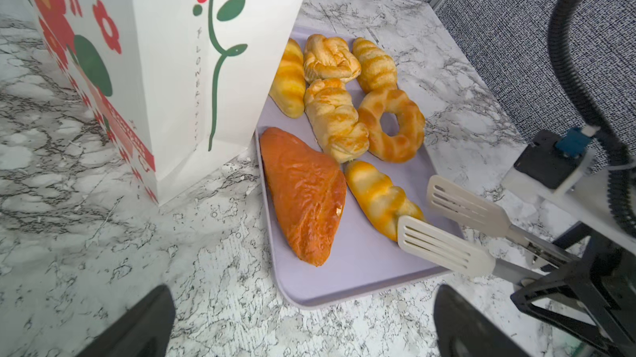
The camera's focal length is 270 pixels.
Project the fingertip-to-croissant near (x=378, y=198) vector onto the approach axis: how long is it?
Approximately 18.8 cm
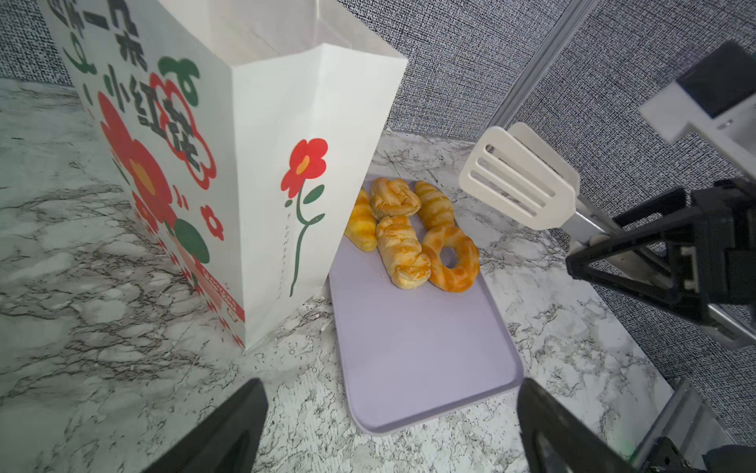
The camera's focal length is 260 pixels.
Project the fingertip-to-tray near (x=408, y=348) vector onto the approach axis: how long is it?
Approximately 18.9 cm
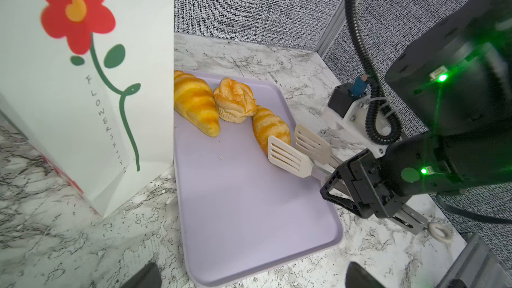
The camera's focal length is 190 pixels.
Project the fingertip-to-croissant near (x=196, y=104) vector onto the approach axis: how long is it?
Approximately 27.2 cm
